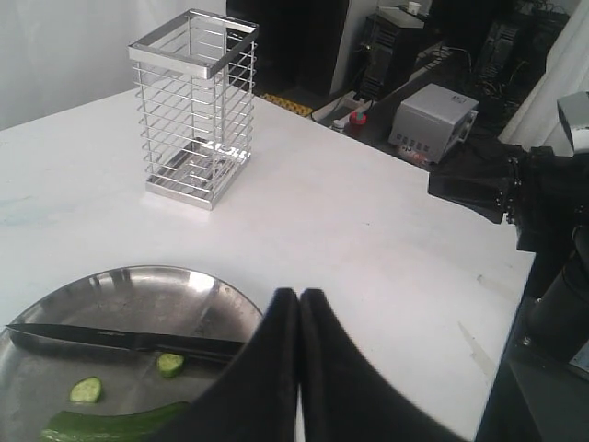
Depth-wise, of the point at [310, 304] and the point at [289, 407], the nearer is the point at [289, 407].
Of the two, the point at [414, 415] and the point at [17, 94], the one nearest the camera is the point at [414, 415].
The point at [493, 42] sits 326.9 cm from the camera.
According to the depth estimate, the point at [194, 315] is 41.7 cm from the camera.
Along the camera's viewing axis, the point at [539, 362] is 43.0 cm out.
